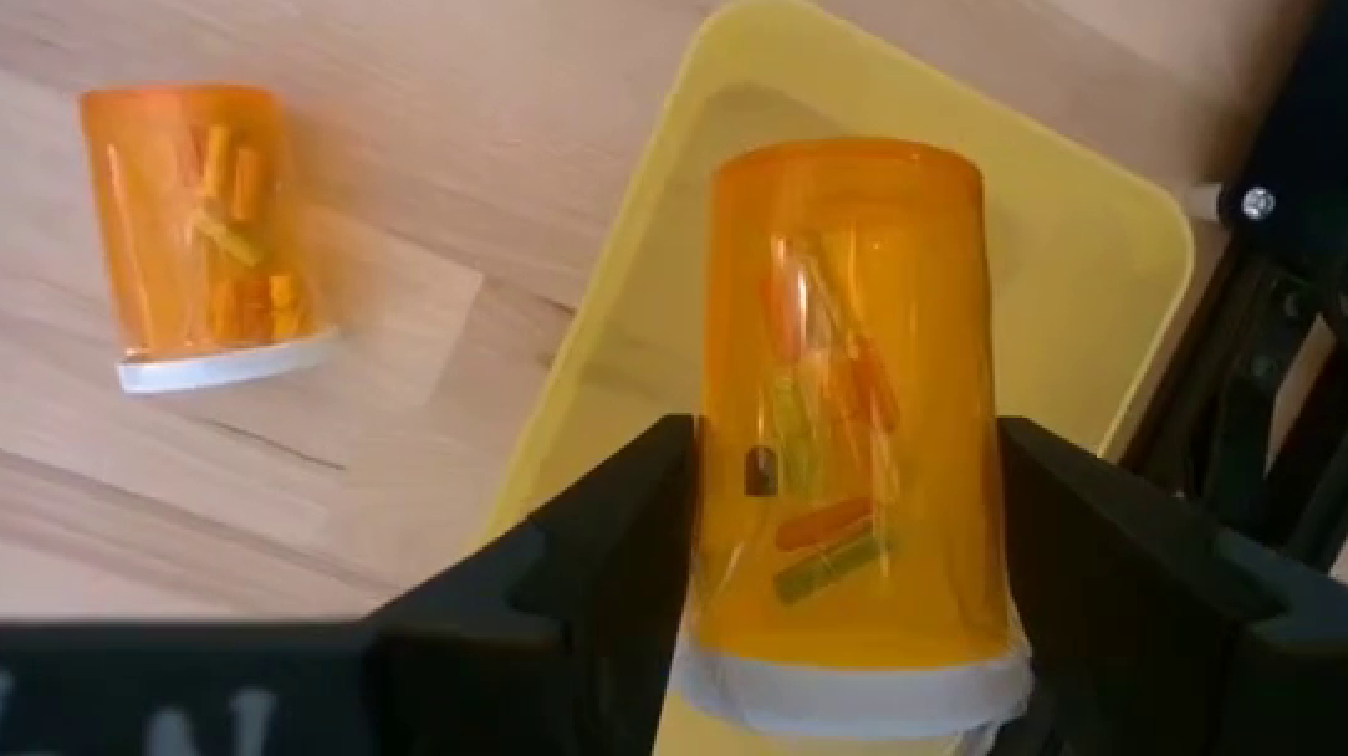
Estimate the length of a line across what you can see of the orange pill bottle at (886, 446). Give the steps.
Real span ≈ 3.5 cm
Edges: (697, 446), (996, 446)
Span in the image = 996 - 697 = 299 px
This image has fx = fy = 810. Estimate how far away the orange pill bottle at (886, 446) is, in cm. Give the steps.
Depth = focal length · real span / span in the image = 810 · 3.5 / 299 = 9.5 cm
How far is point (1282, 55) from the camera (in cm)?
24.5
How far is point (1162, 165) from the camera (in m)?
0.25
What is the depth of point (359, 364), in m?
0.23
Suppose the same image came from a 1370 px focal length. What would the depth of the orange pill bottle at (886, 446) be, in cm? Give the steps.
Depth = focal length · real span / span in the image = 1370 · 3.5 / 299 = 16.0 cm
